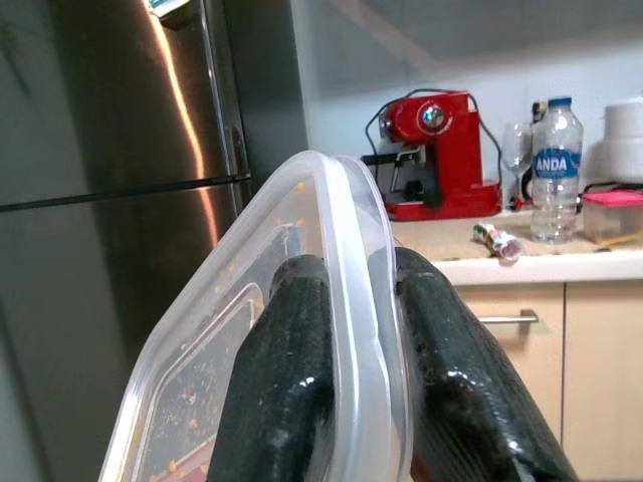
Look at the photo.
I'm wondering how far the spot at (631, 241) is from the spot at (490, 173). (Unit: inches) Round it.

Approximately 19in

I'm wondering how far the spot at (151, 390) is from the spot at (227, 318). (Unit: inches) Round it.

Approximately 3in

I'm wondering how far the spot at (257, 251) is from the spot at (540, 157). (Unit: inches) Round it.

Approximately 25in

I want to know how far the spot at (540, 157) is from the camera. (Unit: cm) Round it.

Approximately 64cm

